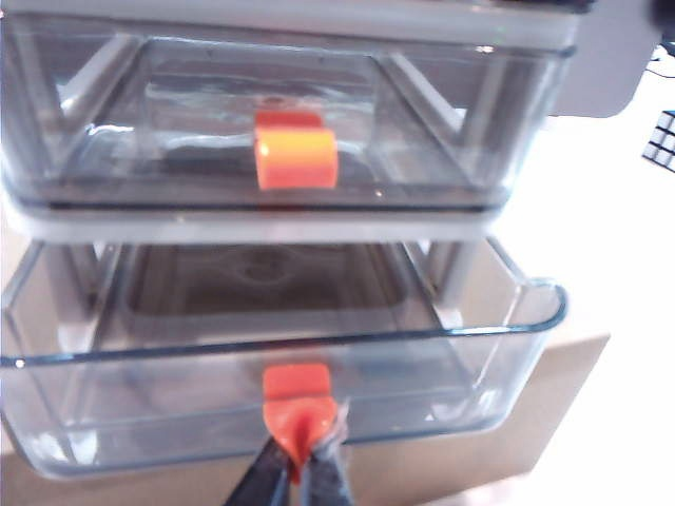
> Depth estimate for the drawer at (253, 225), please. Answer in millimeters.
about 117 mm
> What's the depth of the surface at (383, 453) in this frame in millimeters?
about 185 mm
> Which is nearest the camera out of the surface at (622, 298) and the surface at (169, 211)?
the surface at (169, 211)
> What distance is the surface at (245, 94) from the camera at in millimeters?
about 104 mm
